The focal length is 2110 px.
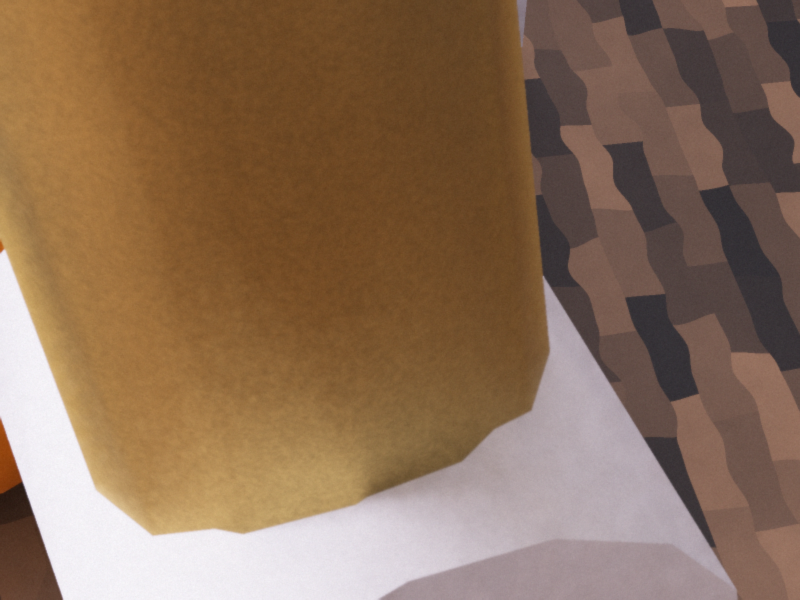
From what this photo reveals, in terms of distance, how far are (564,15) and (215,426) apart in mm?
398

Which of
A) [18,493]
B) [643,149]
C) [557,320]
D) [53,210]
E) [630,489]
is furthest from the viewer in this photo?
[643,149]

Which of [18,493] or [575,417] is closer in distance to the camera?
[575,417]

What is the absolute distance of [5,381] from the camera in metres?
0.317

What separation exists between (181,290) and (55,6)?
40mm

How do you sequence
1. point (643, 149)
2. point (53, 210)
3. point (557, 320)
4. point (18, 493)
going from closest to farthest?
point (53, 210)
point (557, 320)
point (18, 493)
point (643, 149)

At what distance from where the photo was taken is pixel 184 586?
266mm

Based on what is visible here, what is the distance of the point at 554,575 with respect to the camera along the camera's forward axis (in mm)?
261

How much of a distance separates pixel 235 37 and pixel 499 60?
0.135 feet

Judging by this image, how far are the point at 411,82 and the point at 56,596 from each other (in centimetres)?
28.1

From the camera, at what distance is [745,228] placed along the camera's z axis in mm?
563

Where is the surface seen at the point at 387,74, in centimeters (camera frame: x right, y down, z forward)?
(-0.1, -2.3, 21.3)

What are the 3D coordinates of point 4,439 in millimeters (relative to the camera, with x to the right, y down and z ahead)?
(-86, 30, 456)

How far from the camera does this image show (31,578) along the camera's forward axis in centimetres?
47.4

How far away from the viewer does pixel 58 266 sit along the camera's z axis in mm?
234

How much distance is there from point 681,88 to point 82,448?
0.358 meters

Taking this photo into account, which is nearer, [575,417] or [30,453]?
[575,417]

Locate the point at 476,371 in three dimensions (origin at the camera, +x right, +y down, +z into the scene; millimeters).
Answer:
(9, 9, 257)

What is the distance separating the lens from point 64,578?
296mm

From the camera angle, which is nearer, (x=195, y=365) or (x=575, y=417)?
(x=195, y=365)

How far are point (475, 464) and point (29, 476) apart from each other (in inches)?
3.09

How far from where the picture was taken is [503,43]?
235 mm

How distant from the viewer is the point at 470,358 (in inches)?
9.99
